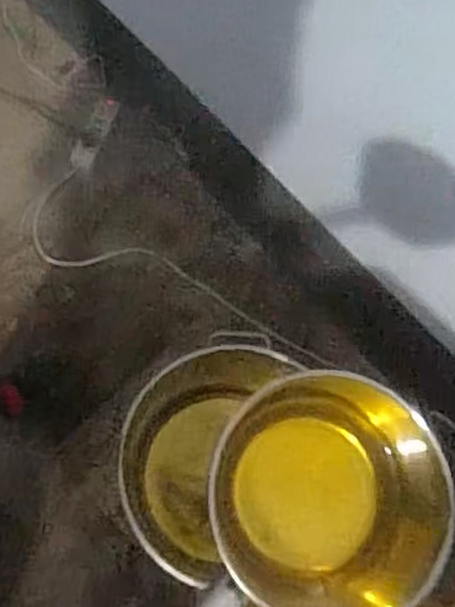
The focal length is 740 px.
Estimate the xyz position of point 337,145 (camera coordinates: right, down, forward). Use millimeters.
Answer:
(179, -261, 1215)

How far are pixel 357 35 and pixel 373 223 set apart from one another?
0.997ft

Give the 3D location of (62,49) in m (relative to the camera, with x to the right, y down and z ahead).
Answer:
(-0.408, -0.625, 1.756)

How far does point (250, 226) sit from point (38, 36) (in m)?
0.729

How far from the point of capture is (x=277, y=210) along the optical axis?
1.621 m

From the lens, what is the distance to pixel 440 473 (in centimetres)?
47.9

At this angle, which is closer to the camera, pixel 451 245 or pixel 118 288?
pixel 451 245

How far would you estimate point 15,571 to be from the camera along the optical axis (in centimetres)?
139.6

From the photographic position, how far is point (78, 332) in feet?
5.401

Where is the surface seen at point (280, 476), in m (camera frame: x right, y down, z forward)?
(0.038, 0.125, 0.550)

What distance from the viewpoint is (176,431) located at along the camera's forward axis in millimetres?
1499

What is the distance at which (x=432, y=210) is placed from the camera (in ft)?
3.628

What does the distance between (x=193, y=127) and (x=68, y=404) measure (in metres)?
0.678

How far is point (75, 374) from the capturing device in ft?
5.328

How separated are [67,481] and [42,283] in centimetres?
44.0

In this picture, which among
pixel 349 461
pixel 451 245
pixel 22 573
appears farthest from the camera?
pixel 22 573

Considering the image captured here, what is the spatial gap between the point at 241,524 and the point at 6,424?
1137 mm

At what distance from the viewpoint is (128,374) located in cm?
161.7

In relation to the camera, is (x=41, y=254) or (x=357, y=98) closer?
(x=357, y=98)

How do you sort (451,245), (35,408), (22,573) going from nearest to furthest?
(451,245) < (22,573) < (35,408)

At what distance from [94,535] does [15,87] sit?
1.062 metres

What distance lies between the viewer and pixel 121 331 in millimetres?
1642
